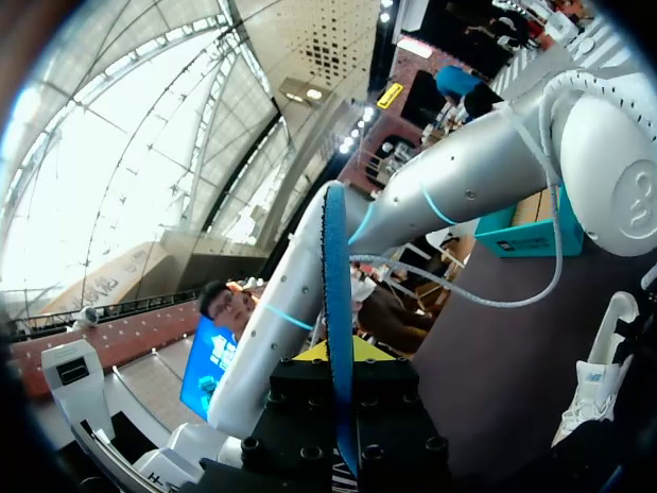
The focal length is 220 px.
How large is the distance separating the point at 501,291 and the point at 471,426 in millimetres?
411

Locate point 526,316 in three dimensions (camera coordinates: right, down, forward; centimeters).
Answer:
(49.1, 17.0, 37.2)

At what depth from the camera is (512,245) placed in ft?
1.599

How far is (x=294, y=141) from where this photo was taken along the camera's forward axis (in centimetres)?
623.5

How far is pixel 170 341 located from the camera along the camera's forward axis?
8.190 feet

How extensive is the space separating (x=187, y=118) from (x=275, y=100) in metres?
2.976

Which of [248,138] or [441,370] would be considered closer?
[441,370]

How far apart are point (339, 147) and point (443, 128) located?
342.8 centimetres

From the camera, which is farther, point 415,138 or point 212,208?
point 415,138

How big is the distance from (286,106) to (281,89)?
60.3 cm

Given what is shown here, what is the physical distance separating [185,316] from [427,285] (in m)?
3.858

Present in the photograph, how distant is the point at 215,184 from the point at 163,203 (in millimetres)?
1547

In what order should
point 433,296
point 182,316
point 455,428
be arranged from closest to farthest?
point 455,428, point 433,296, point 182,316

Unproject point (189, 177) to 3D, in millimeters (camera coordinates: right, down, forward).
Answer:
(-3069, -1513, 4066)

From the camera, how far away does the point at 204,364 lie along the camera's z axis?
3.966ft

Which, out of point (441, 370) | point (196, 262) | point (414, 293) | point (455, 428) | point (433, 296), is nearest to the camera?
point (455, 428)

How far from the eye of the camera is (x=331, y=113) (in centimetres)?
589.4

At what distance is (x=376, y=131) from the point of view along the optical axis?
6.127 metres

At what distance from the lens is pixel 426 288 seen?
2.170 m

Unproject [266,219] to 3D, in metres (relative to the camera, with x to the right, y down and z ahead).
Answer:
(-1.987, -0.876, 6.999)

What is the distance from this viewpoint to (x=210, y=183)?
15.522 ft

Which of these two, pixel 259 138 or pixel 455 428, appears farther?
pixel 259 138

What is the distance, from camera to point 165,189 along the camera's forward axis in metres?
3.535
